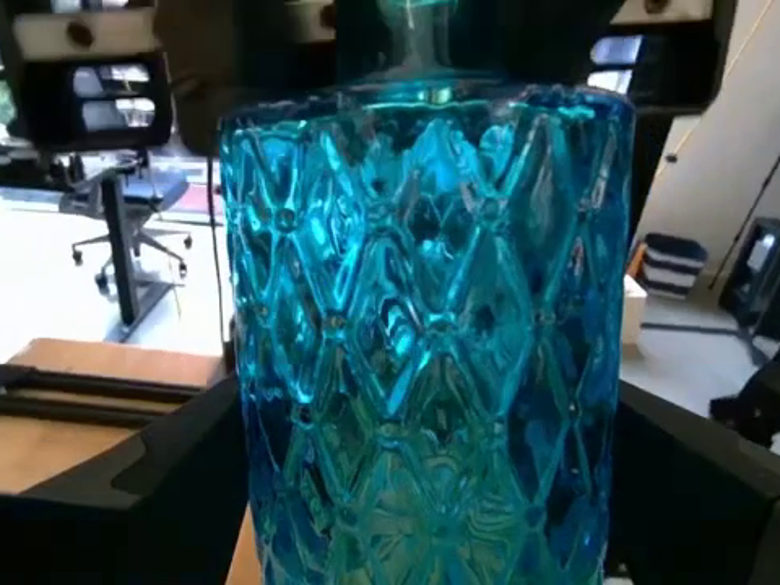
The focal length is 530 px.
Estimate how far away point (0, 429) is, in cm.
64.4
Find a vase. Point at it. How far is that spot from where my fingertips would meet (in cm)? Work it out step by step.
Where the fingertips would meet: at (416, 390), depth ≈ 11.0 cm
Vase: at (429, 194), depth ≈ 6.5 cm
Ahead = object depth - fingertip depth = 6.5 - 11.0 = -4.5 cm
Right of the fingertips ≈ -0.2 cm
Down from the fingertips ≈ -3.2 cm
Straight-line distance = √(ahead² + right² + down²) = √((-4.5)² + (-0.2)² + (-3.2)²) = 5.5 cm
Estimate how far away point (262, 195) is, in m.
0.072
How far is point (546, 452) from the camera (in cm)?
7.5
